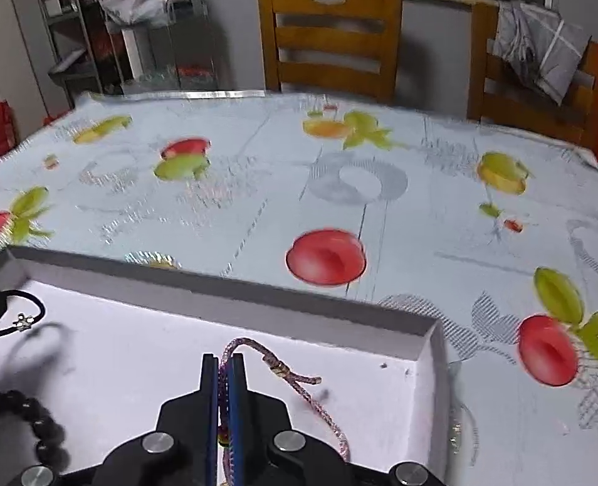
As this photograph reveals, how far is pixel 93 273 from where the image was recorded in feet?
0.722

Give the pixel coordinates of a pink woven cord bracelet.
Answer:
(279, 367)

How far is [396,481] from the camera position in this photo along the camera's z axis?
68mm

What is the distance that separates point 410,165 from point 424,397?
9.93 inches

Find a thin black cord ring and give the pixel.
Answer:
(15, 316)

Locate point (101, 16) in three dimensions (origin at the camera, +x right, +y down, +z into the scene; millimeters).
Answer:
(-1154, -1484, 1907)

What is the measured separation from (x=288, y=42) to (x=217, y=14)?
30.8cm

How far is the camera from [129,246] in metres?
0.277

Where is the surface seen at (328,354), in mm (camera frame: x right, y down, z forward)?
(17, 59, 203)

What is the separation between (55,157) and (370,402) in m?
0.457

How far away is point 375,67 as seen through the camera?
3.431 feet

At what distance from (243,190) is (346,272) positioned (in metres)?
0.127

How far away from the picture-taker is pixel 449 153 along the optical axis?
389 mm

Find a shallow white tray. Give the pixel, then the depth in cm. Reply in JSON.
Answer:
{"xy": [223, 283], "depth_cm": 19.9}

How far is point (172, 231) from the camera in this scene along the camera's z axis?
11.44 inches

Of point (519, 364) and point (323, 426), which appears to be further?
point (519, 364)

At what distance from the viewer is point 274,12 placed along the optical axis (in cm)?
99.9

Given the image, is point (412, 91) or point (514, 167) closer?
point (514, 167)

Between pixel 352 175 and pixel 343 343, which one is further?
pixel 352 175

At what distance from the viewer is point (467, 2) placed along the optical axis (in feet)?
2.871

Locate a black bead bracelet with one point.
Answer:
[4, 446]
